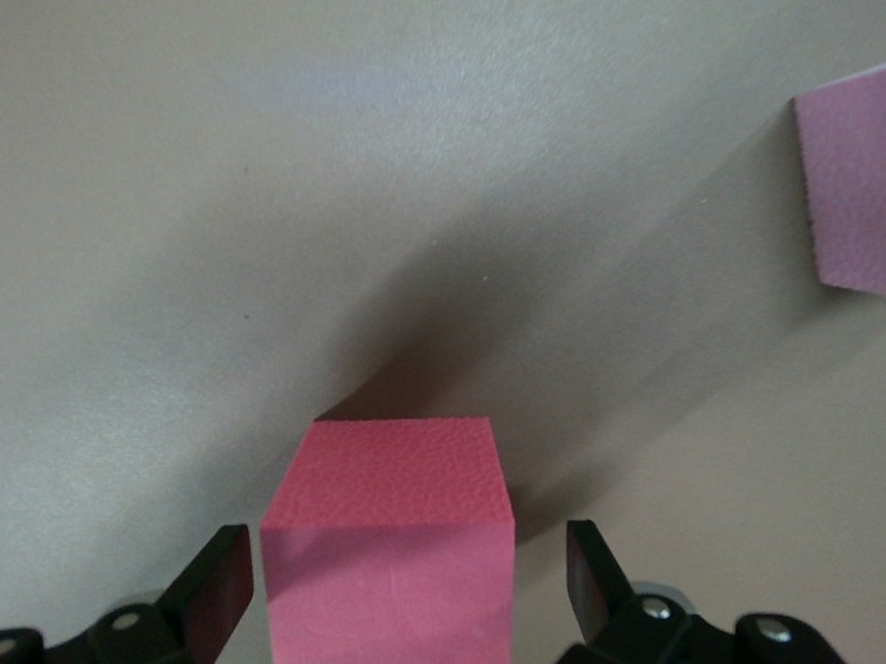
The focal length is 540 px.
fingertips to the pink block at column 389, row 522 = 4.9 cm.
